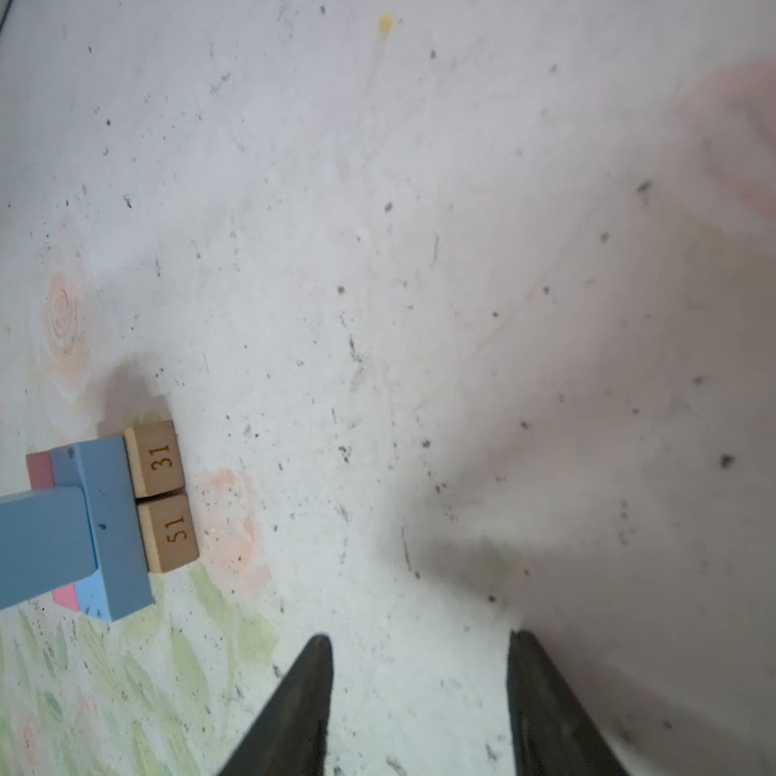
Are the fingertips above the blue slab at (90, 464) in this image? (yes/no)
No.
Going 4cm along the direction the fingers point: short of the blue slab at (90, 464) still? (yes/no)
Yes.
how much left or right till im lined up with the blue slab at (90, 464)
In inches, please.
Left 4.4in.
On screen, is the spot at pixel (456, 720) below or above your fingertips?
Below.
